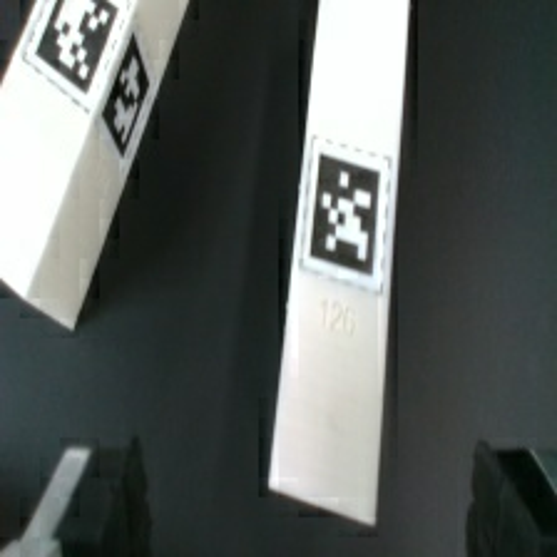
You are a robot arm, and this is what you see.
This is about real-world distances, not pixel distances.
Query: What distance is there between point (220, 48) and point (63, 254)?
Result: approx. 7.7 cm
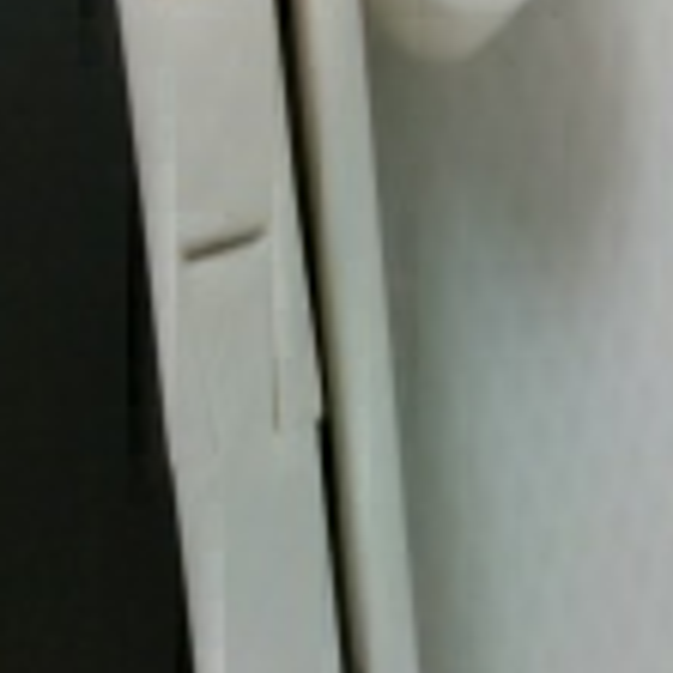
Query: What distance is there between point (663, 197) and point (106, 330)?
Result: approx. 9.7 cm
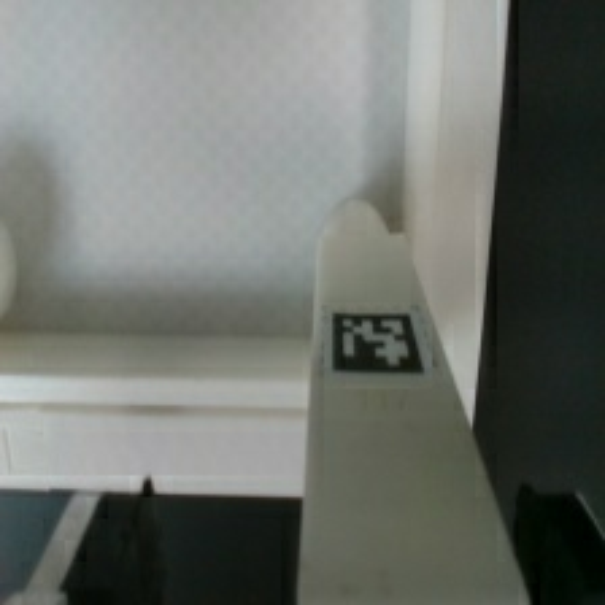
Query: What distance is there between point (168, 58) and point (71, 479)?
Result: approx. 10.1 cm
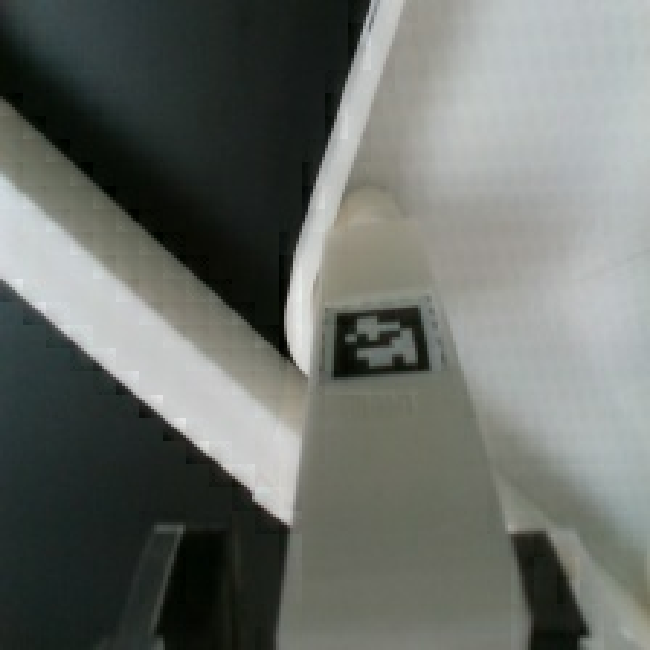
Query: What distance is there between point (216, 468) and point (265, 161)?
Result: approx. 8.1 cm
